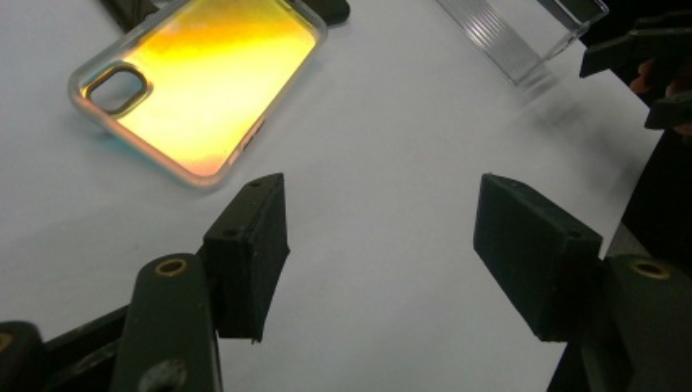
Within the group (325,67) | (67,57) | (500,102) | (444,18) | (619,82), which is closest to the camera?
(67,57)

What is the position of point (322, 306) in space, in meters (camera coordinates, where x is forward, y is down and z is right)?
(0.170, 0.053, -0.011)

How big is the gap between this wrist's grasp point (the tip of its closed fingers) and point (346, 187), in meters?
0.10

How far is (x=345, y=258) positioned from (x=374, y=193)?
0.05 meters

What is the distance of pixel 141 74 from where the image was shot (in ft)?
0.58

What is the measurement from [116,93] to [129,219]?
6.9 cm

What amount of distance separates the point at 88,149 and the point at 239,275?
135 mm

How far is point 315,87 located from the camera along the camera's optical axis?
23.6cm

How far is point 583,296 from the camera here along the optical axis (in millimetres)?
71

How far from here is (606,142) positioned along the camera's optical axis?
37.3 centimetres

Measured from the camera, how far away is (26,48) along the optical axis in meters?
0.17

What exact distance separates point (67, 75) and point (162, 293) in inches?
6.60

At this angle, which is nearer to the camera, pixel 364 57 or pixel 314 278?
pixel 314 278

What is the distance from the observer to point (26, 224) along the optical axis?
0.450ft

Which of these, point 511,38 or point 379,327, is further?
point 511,38

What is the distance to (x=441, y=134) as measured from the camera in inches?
10.50

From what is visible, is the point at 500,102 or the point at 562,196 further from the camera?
the point at 500,102

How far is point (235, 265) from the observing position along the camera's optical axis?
70 millimetres

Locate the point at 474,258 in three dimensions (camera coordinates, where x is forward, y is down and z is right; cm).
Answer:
(22.3, 3.9, 8.1)

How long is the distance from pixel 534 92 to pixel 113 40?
361mm

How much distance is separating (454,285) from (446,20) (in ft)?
0.90

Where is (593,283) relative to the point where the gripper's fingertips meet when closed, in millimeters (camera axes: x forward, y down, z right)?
(-41, 15, 39)

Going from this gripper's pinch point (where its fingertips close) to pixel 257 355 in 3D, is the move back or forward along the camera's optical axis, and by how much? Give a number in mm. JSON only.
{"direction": "forward", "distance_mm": 37}

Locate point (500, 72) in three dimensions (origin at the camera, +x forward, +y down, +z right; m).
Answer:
(0.349, -0.122, 0.152)

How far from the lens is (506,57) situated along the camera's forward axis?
0.37m

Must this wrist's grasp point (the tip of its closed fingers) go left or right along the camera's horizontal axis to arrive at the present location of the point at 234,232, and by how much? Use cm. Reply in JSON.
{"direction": "left", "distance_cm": 3.3}

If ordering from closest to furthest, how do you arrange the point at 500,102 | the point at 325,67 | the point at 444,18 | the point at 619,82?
the point at 325,67 → the point at 500,102 → the point at 444,18 → the point at 619,82
